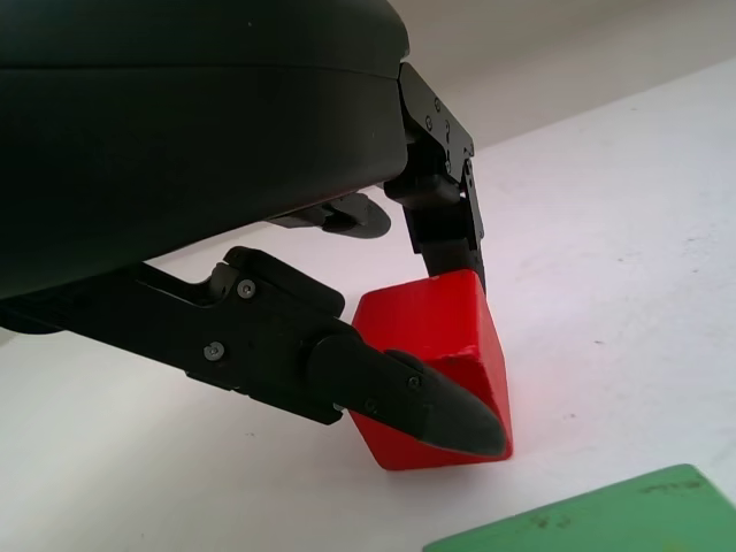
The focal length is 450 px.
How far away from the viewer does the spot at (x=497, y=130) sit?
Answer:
50.9 centimeters.
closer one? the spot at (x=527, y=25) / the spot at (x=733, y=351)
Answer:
The spot at (x=733, y=351).
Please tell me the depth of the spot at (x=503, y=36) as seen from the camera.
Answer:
47.2 centimeters.
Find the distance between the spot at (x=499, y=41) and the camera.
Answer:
47.3 centimeters.
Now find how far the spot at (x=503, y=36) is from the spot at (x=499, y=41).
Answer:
0.6 centimeters.
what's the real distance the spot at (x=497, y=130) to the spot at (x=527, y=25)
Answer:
10.8 centimeters.
